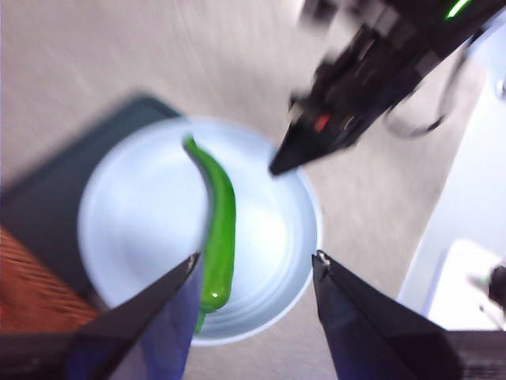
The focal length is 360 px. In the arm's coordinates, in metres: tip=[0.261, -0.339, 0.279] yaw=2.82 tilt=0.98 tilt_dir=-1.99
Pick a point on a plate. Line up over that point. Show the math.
Plate: pixel (143, 209)
Where the gripper would land: (222, 377)
Gap right in the picture ≈ -0.094 m
Gap up in the picture ≈ 0.150 m
Picture right, in the arm's axes = (cos(yaw), sin(yaw)) = (cos(2.82), sin(2.82)) = (-0.949, 0.316)
Picture up, in the arm's axes = (-sin(yaw), cos(yaw)) = (-0.316, -0.949)
Move = gap right * picture right + gap up * picture up = -0.094 * (-0.949, 0.316) + 0.150 * (-0.316, -0.949) = (0.042, -0.172) m
Target = tip + move = (0.261, -0.339) + (0.042, -0.172) = (0.303, -0.511) m
Length of the move = sqrt(0.042^2 + (-0.172)^2) = 0.177 m
Lined up already (within 0.02 m)? 0.177 >= 0.02, so no
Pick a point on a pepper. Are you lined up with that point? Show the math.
Pepper: pixel (220, 241)
Where the gripper would land: (222, 377)
Gap right in the picture ≈ -0.012 m
Gap up in the picture ≈ 0.102 m
Picture right, in the arm's axes = (cos(yaw), sin(yaw)) = (cos(2.82), sin(2.82)) = (-0.949, 0.316)
Picture up, in the arm's axes = (-sin(yaw), cos(yaw)) = (-0.316, -0.949)
Move = gap right * picture right + gap up * picture up = -0.012 * (-0.949, 0.316) + 0.102 * (-0.316, -0.949) = (-0.021, -0.101) m
Target = tip + move = (0.261, -0.339) + (-0.021, -0.101) = (0.240, -0.440) m
Length of the move = sqrt((-0.021)^2 + (-0.101)^2) = 0.103 m
Lined up (within 0.02 m)? 0.103 >= 0.02, so no
